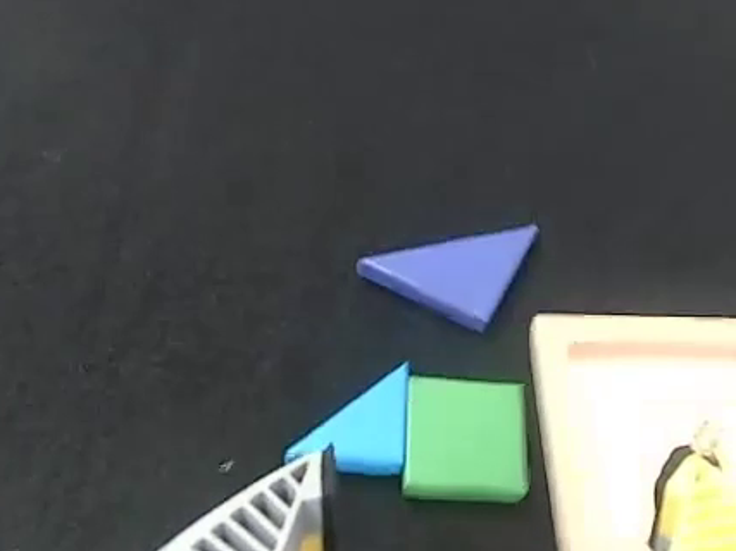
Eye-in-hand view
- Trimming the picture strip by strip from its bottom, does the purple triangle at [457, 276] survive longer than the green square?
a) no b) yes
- b
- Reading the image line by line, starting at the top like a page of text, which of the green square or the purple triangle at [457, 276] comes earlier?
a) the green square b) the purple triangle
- b
